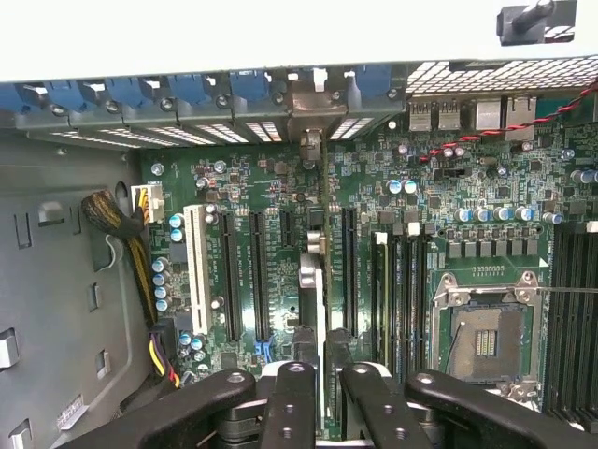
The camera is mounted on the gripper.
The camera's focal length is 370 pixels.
<question>Measure the straight-line distance from the CPU socket at [486, 341] to the green motherboard at [467, 187].
[A] 11 centimetres
[B] 7 centimetres</question>
<answer>A</answer>
<question>What's the actual width across the CPU socket at [486, 341]? No need to be exact.</question>
<answer>5 centimetres</answer>
